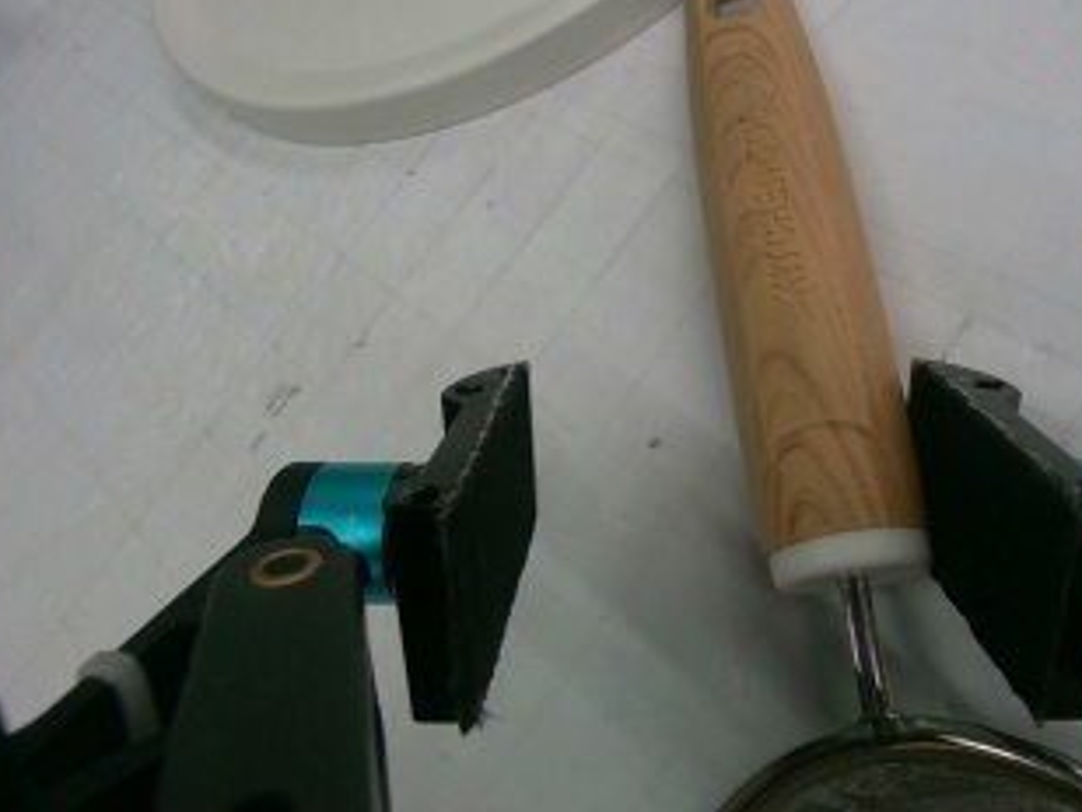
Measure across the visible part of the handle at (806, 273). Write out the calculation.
Actual size ≈ 2.2 cm
Endpoints: (720, 289), (868, 263)
Apparent size = √((868 - 720)² + (289 - 263)²) = 150 px
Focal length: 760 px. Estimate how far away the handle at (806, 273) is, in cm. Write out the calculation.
Depth = focal length × actual size / apparent size = 760 × 2.2 / 150 = 11.1 cm
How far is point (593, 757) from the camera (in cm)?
10.9
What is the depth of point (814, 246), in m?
0.11
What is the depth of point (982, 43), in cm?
12.7
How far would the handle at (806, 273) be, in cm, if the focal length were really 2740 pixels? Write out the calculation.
Depth = focal length × actual size / apparent size = 2740 × 2.2 / 150 = 40.2 cm
